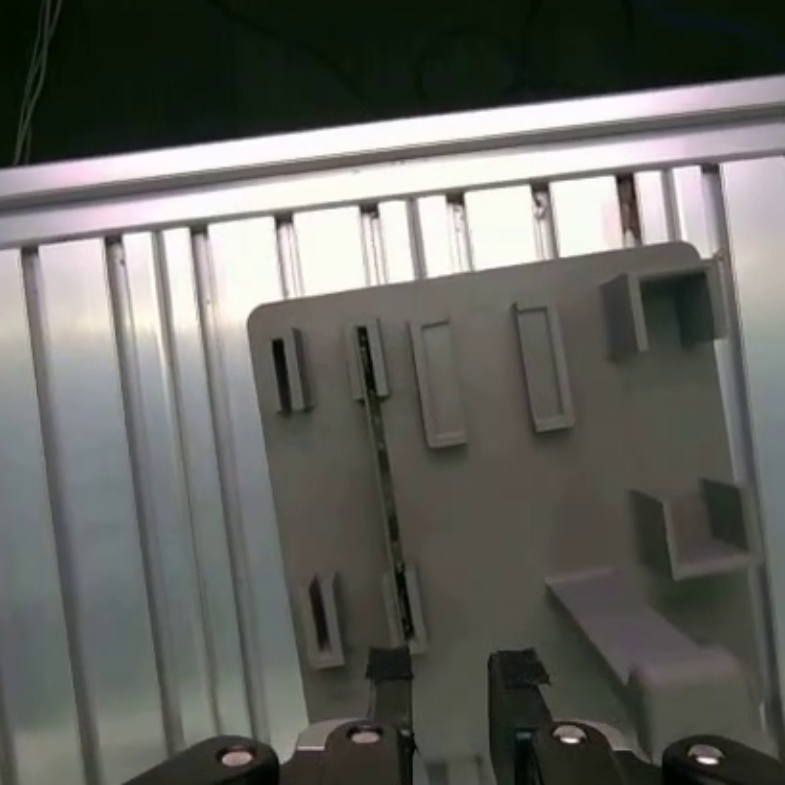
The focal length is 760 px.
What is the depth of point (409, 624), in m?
0.325
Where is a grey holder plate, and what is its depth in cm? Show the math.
Location: (574, 519)
Edges: (285, 551), (738, 488)
Apparent span = sqrt((738 - 285)^2 + (551 - 488)^2) = 457 px
Actual span: about 19.8 cm
Distance = focal length * actual span / apparent span = 760 * 19.8 / 457 = 32.9 cm
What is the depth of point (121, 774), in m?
0.353
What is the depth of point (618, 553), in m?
0.342
